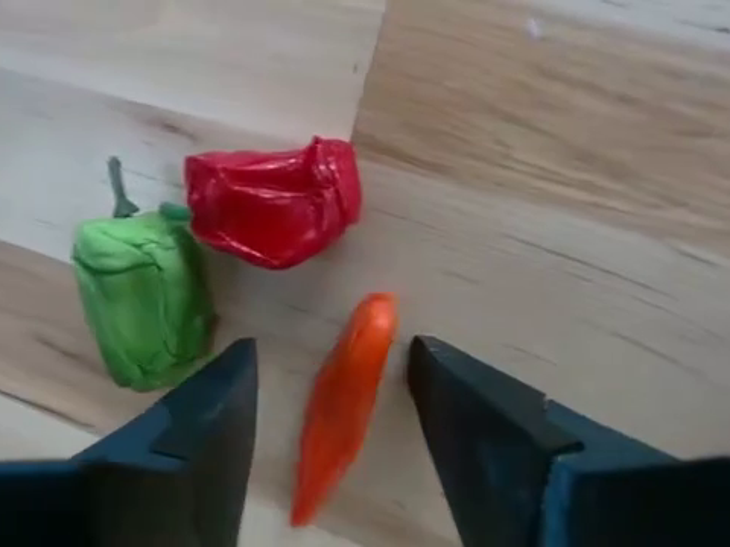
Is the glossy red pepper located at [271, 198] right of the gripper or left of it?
left

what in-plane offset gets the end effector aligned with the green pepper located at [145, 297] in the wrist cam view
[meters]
0.042 meters to the left; 0.016 meters up

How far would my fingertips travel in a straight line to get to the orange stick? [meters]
0.009 meters

